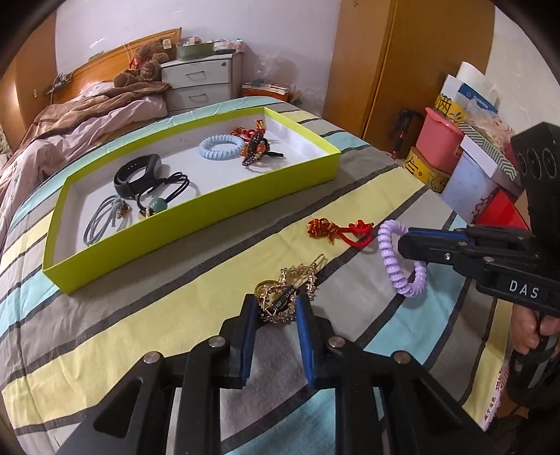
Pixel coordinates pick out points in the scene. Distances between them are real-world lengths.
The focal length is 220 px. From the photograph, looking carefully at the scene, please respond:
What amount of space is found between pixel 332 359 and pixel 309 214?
12.9 centimetres

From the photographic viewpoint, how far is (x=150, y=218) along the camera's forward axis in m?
0.122

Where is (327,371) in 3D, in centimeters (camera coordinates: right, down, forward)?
(1.7, 5.1, 6.3)

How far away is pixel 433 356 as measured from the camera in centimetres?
10.1

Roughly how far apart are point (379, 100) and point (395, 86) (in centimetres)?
10.2

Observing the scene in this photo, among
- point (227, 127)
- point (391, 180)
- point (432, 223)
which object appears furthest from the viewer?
point (227, 127)

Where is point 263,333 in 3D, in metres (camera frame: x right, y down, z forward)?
(-0.010, 0.061, 0.114)

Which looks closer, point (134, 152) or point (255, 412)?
point (255, 412)

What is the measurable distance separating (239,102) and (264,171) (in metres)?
0.247

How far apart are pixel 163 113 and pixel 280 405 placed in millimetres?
1250

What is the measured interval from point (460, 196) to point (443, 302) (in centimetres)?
69.9

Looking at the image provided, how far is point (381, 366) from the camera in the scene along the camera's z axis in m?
0.062

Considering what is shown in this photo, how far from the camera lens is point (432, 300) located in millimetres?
132

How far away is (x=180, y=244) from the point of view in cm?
15.0

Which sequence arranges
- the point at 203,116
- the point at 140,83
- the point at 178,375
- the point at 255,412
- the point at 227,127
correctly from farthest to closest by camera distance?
1. the point at 140,83
2. the point at 203,116
3. the point at 227,127
4. the point at 255,412
5. the point at 178,375

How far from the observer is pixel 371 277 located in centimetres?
14.4

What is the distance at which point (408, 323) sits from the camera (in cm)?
12.0

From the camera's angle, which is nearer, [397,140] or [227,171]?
[227,171]

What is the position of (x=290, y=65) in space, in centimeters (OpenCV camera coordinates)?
(7.2, -114.6, 121.1)

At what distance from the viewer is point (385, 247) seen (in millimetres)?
121

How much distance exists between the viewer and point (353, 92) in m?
0.866

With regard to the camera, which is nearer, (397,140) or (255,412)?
(255,412)

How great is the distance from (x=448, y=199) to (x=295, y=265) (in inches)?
32.14
